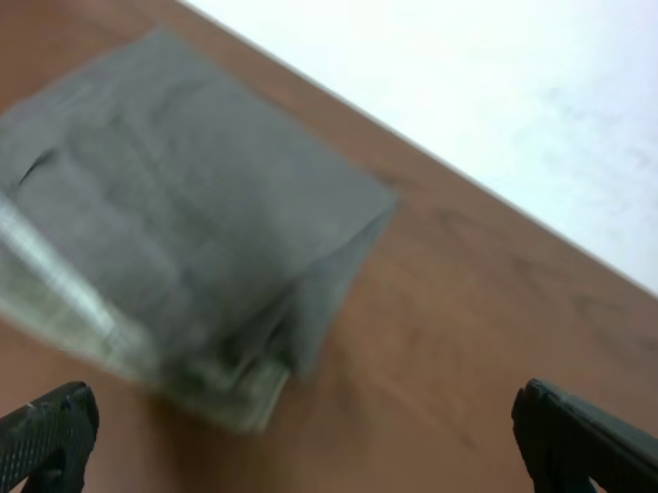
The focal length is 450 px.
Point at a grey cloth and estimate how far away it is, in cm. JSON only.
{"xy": [174, 210], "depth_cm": 33.7}
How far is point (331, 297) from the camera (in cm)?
37.7
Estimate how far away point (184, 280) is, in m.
0.306
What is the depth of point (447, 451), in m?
0.374
